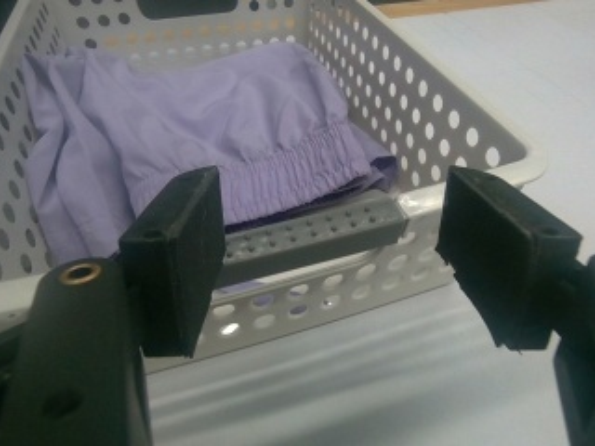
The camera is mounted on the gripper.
1. Check whether the distance from the camera to the spot at (382,285) is below 4.7 inches.
A. Yes
B. No
B
2. From where this photo was taken, how far away is the spot at (560,246)?
A. 1 inch
B. 3 inches
C. 2 inches
D. 4 inches
B
3. How far is the spot at (465,335) away from the spot at (382,285)?
A. 16 inches
B. 2 inches
C. 8 inches
D. 4 inches
B
